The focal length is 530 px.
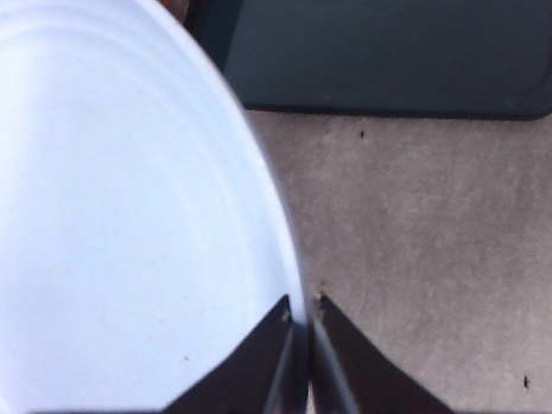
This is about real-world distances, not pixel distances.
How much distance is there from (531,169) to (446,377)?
0.12 metres

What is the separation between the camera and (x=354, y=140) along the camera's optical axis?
0.33 m

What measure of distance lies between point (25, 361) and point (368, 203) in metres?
0.20

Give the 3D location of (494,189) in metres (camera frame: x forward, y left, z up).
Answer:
(0.290, -0.120, 0.010)

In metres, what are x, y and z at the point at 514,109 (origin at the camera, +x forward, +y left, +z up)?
(0.291, -0.132, 0.054)

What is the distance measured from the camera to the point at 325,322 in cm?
11.2

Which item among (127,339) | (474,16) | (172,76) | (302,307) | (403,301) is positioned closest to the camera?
(302,307)

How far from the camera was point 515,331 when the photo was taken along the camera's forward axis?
268mm

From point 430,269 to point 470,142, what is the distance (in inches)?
3.02

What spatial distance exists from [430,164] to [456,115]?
3.2 cm

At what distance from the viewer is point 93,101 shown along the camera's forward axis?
0.531ft

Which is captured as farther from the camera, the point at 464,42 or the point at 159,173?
the point at 464,42

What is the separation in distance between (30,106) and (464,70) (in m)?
0.24

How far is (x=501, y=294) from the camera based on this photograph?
10.81 inches

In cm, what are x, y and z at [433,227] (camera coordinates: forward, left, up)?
(29.9, -8.9, -1.1)

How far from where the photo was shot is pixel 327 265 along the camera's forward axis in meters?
0.32

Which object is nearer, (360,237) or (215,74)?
(215,74)

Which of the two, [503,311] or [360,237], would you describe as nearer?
[503,311]

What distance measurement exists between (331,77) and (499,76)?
0.10 metres

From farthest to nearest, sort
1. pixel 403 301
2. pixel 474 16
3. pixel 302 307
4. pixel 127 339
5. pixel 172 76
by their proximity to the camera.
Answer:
pixel 474 16 > pixel 403 301 > pixel 127 339 > pixel 172 76 > pixel 302 307

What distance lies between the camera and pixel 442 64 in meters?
0.32

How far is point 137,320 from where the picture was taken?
6.87 inches

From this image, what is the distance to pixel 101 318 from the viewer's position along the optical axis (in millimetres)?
181
